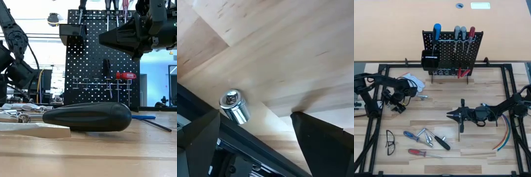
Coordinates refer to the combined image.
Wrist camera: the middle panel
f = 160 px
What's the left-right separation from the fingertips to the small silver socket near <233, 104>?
15 mm left
